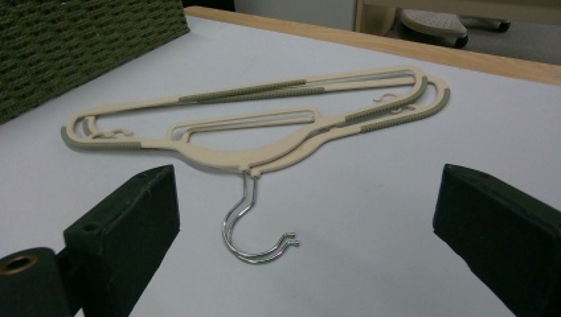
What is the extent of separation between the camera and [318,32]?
50.5cm

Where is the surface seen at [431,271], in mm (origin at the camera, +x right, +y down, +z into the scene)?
(96, 72, 180)

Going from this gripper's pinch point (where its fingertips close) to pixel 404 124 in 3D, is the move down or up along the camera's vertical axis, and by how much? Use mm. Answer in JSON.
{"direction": "up", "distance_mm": 39}

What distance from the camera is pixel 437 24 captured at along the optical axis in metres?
1.585

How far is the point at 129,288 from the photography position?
0.070 meters

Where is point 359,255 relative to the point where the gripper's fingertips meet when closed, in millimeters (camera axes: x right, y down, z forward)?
(44, 59, 79)

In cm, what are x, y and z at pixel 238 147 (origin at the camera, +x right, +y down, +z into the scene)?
(-4.0, -1.0, 27.9)

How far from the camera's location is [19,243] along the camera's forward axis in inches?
8.77

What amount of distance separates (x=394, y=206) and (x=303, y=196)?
69mm

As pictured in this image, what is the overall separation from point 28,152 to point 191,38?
0.292 metres

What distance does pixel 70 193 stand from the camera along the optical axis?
10.07 inches

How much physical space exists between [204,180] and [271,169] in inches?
2.36

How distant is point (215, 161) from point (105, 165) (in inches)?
4.43

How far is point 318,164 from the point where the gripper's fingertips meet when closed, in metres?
0.144

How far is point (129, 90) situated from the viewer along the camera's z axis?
378 millimetres

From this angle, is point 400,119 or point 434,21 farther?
point 434,21

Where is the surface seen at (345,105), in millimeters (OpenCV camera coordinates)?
(71, -57, 310)

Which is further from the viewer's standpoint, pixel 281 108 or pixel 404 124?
pixel 281 108

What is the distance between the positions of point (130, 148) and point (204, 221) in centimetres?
13.0

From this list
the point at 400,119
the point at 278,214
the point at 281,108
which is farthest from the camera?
the point at 281,108

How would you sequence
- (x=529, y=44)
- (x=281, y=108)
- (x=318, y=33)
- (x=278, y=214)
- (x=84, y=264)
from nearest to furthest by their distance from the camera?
(x=84, y=264) → (x=278, y=214) → (x=281, y=108) → (x=318, y=33) → (x=529, y=44)

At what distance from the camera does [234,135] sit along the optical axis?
11.51 inches

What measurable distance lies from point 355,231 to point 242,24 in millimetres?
485

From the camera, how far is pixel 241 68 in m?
0.393

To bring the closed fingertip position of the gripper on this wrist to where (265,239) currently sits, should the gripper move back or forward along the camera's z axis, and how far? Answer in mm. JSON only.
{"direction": "forward", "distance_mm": 94}

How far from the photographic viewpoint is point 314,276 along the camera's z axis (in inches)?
7.27

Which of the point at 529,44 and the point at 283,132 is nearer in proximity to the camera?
the point at 283,132
